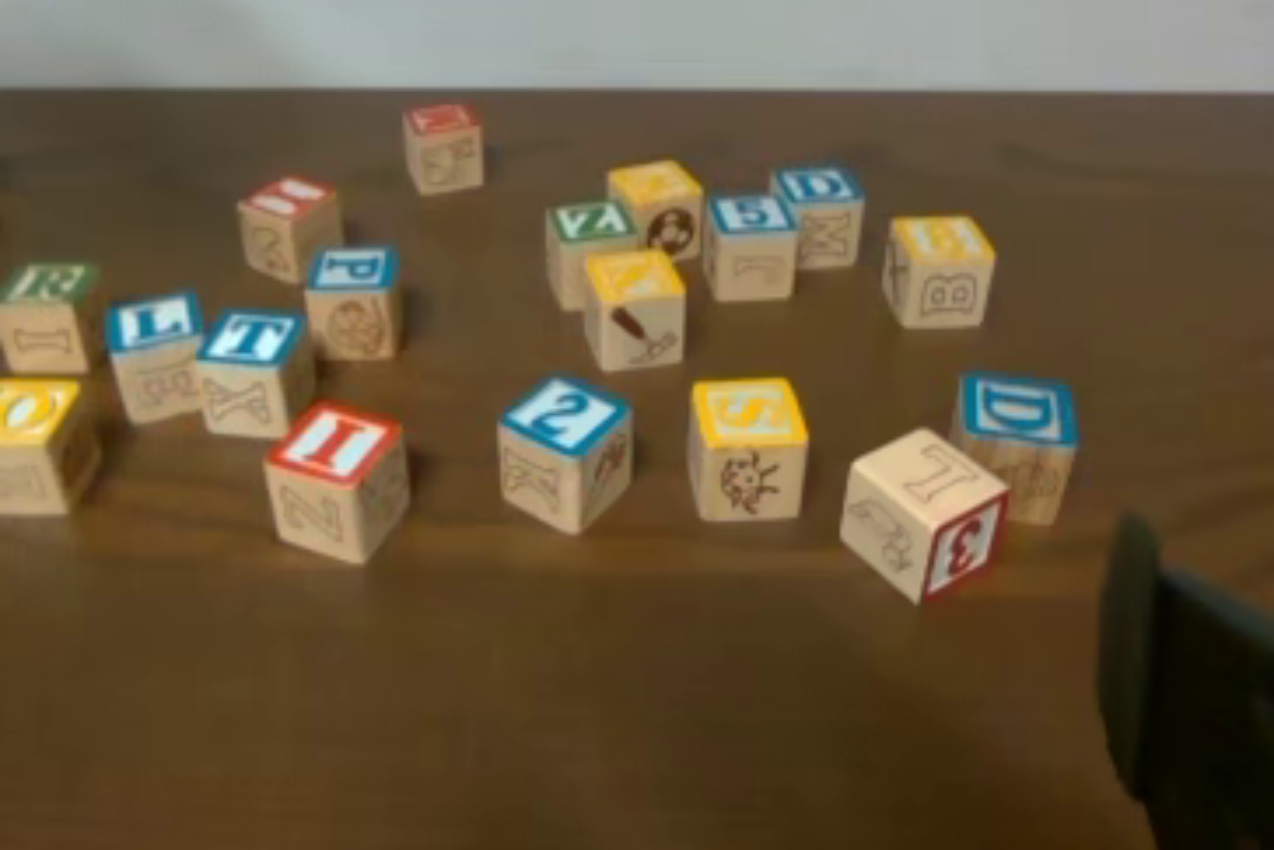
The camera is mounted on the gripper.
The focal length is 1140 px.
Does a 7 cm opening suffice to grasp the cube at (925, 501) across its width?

yep

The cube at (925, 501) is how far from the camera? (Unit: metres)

about 0.296 m

